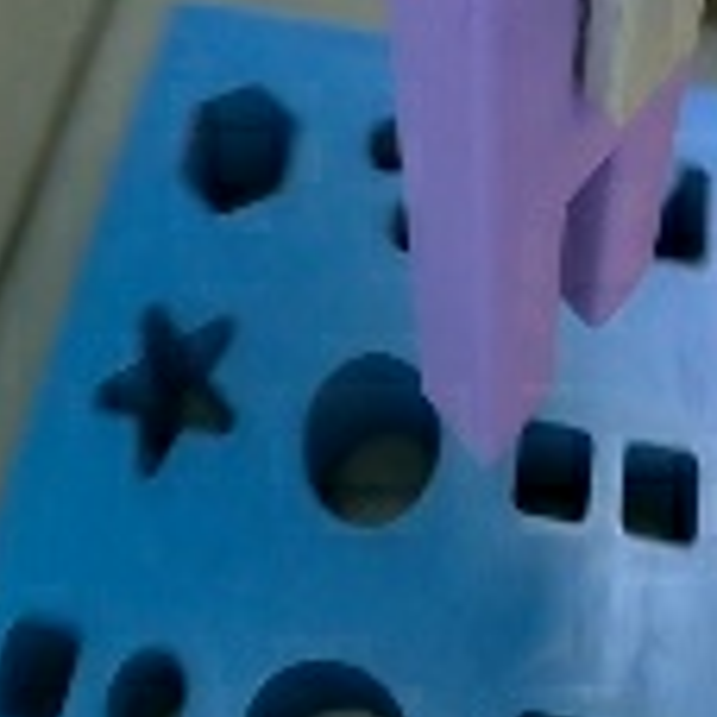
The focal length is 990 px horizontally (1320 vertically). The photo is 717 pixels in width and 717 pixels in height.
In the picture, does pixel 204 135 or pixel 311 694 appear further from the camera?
pixel 204 135

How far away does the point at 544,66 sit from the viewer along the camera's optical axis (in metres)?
0.134

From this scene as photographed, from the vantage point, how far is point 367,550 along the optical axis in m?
0.300

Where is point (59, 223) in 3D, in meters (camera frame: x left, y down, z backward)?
(0.118, -0.042, -0.412)

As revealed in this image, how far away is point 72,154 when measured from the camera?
0.423 metres

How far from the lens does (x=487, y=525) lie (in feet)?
0.974

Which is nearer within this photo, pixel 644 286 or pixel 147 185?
pixel 644 286

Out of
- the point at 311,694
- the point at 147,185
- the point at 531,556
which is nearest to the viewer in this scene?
the point at 531,556

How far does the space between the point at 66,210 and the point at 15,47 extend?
54mm

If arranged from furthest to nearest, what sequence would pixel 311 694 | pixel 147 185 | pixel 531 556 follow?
pixel 147 185, pixel 311 694, pixel 531 556

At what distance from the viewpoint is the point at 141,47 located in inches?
17.27

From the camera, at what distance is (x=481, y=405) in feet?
0.617

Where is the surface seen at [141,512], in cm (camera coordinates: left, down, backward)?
(6.3, 3.3, -31.2)

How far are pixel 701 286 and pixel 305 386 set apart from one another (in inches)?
5.15

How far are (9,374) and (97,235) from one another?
6.9cm

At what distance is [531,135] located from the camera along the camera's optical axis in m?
0.143

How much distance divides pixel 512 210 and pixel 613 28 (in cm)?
3.1

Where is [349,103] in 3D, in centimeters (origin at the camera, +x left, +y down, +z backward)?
(0.3, -6.9, -35.4)

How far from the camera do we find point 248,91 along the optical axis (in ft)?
1.196

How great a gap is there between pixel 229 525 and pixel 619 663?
4.63 inches

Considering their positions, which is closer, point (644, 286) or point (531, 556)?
point (531, 556)

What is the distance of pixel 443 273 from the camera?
0.171 m

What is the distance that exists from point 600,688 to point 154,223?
18.5cm
